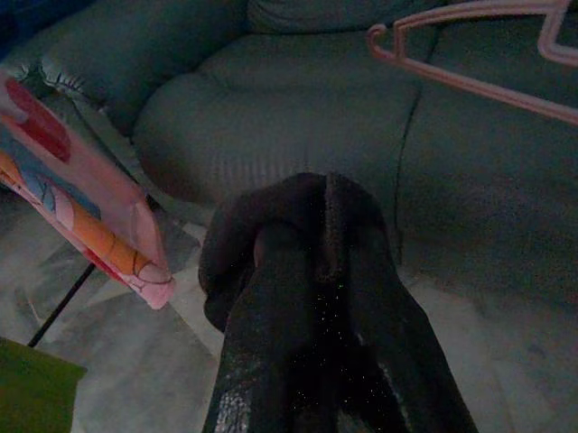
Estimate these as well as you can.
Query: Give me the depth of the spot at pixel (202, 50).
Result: Close to 836 millimetres.
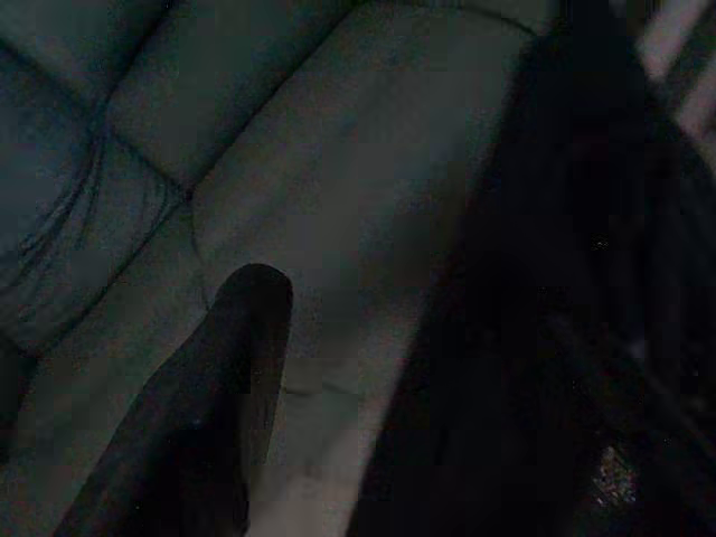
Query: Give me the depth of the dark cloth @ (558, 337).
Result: Close to 74 millimetres.
